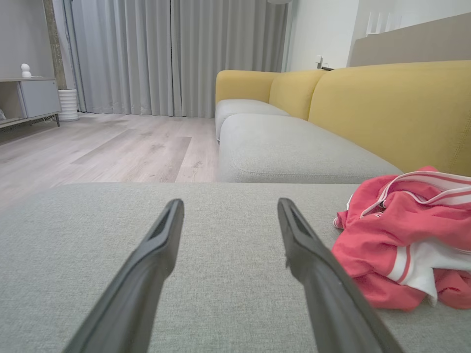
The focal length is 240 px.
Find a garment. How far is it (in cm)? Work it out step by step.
Pixel: (428, 244)
Opposite edges: (417, 171), (445, 303)
Apparent size = sqrt((445 - 417)^2 + (303 - 171)^2) = 135 px
True size: about 13.8 cm
Depth = focal length * true size / apparent size = 240 * 13.8 / 135 = 24.5 cm
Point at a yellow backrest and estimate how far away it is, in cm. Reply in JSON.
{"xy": [448, 114], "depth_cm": 66.5}
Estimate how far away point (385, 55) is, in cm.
136.0
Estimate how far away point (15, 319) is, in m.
0.20
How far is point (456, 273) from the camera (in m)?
0.22
